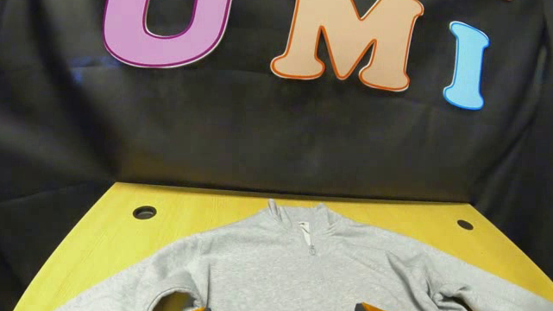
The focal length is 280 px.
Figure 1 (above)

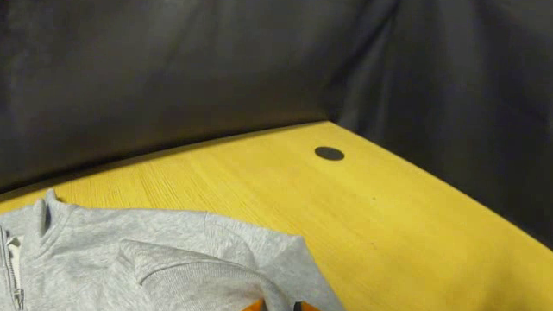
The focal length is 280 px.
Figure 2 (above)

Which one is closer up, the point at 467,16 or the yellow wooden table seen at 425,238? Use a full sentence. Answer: Between the point at 467,16 and the yellow wooden table seen at 425,238, the lens is nearest to the yellow wooden table seen at 425,238.
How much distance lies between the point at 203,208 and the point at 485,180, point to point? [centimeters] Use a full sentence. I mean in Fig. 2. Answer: The distance separating the point at 203,208 and the point at 485,180 is roughly 60 cm.
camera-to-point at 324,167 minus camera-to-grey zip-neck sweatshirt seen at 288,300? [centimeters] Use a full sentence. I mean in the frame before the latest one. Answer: The point at 324,167 is more remote from the camera than the grey zip-neck sweatshirt seen at 288,300 by 28 cm.
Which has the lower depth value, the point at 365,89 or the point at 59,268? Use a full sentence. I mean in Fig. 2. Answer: Of the point at 365,89 and the point at 59,268, the camera is closer to the point at 59,268.
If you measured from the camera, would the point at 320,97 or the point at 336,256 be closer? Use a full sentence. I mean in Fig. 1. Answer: Of the point at 320,97 and the point at 336,256, the shallower in depth is the point at 336,256.
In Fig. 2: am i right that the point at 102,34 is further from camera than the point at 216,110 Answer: no
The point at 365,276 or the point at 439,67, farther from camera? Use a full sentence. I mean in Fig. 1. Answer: Seen from the camera, of the point at 365,276 and the point at 439,67 the further one is the point at 439,67.
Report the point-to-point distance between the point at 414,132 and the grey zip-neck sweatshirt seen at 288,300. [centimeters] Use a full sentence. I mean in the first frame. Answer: Taking depth into account, the point at 414,132 and the grey zip-neck sweatshirt seen at 288,300 are 51 cm apart.
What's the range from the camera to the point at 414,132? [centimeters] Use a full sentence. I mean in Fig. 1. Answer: The point at 414,132 sits 60 cm from the camera.
